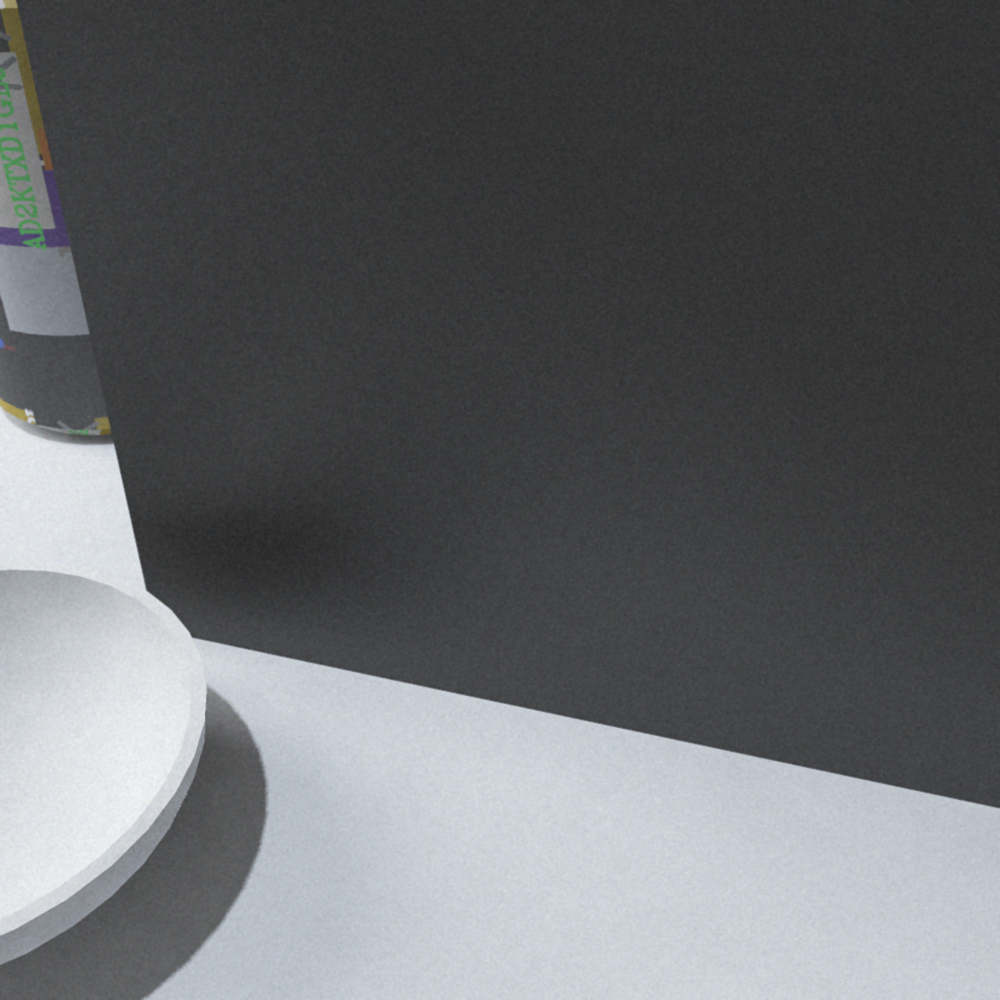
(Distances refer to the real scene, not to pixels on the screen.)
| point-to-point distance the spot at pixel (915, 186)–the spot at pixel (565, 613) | 113mm |
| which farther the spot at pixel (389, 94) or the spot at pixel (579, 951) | the spot at pixel (579, 951) |
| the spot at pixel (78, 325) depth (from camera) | 304mm |
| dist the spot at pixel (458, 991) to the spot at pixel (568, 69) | 164mm |
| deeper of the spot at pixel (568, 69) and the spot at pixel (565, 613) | the spot at pixel (565, 613) |
